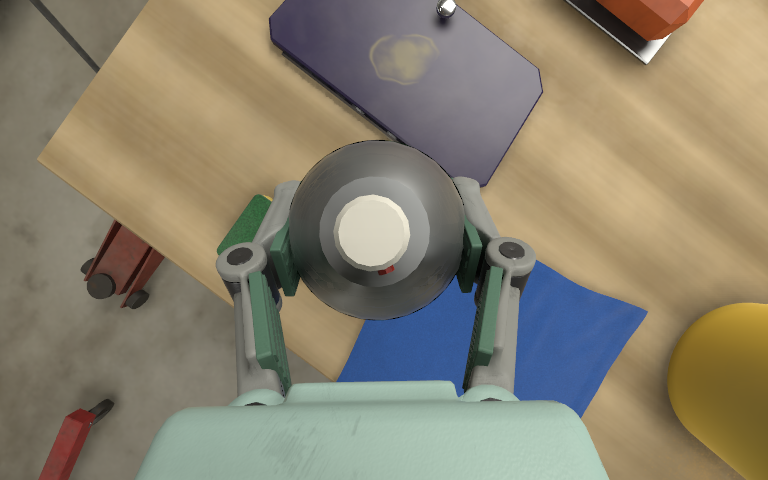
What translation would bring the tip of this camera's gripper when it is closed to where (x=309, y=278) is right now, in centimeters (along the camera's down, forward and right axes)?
(2.2, -3.0, -2.2)

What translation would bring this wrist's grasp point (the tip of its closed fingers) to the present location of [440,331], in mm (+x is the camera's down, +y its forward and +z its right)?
(134, 303, 80)

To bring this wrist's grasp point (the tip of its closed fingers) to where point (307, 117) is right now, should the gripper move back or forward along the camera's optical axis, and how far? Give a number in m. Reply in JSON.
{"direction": "forward", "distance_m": 0.296}

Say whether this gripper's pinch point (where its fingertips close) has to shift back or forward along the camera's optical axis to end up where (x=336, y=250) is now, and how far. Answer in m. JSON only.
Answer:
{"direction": "back", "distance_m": 0.043}

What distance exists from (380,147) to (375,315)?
0.06 metres

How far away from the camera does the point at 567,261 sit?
17.24 inches

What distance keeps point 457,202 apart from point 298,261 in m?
0.06

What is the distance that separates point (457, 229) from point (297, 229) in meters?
0.05

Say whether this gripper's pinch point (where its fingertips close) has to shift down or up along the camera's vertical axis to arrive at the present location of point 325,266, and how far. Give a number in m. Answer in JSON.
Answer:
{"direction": "down", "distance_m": 0.018}

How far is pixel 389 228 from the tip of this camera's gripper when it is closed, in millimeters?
63

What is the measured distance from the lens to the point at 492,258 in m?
0.10

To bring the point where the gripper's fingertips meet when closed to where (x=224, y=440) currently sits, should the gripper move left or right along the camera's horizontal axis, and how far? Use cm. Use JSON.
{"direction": "left", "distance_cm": 2.2}

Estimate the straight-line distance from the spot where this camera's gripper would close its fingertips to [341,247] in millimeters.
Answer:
63

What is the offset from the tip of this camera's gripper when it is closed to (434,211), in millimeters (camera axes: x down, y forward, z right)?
(1, -37, 18)

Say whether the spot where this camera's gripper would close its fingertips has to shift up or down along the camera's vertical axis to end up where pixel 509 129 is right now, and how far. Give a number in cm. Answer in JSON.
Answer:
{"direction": "up", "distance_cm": 13.4}

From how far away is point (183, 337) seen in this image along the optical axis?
4.461 ft

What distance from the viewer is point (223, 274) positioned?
0.10m

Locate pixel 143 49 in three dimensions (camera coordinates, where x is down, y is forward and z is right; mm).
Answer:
(-254, 429, -321)

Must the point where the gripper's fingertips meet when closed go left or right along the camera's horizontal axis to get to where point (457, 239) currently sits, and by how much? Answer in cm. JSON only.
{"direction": "right", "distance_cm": 2.7}

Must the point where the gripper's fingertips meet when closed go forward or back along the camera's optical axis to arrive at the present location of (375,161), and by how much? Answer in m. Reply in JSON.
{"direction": "back", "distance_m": 0.035}
